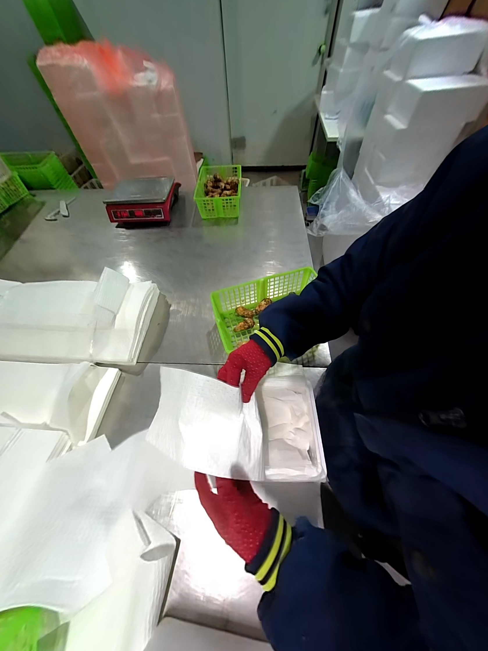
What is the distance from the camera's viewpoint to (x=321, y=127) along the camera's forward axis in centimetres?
166.6

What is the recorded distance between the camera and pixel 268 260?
83.3 cm

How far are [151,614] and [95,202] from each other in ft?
4.678

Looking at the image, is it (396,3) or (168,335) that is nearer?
(168,335)

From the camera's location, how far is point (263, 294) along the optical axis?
0.698 meters

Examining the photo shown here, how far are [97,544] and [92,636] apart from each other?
124 mm

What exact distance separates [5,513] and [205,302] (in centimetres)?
65.6

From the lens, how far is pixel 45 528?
0.399 m

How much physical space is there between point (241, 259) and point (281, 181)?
5.903 ft

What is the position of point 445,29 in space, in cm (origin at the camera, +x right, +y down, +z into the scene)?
(80.7, -118.6, 83.1)

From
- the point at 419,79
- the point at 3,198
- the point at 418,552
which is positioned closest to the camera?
the point at 418,552

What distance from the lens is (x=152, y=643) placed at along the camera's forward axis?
0.313 metres

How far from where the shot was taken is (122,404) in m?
0.571

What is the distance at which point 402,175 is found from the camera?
3.514 ft

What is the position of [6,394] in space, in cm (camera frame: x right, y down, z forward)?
(-65.9, 19.1, 57.6)

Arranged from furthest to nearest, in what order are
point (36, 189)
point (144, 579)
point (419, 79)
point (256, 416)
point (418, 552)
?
1. point (36, 189)
2. point (419, 79)
3. point (144, 579)
4. point (256, 416)
5. point (418, 552)

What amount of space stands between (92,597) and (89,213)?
131.5 centimetres

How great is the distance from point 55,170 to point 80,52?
75.5cm

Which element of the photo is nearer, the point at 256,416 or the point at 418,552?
the point at 418,552

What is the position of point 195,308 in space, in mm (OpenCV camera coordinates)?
(-170, -59, 735)

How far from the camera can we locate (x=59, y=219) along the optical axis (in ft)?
3.340

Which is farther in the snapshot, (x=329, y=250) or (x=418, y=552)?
(x=329, y=250)

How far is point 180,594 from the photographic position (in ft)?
1.266
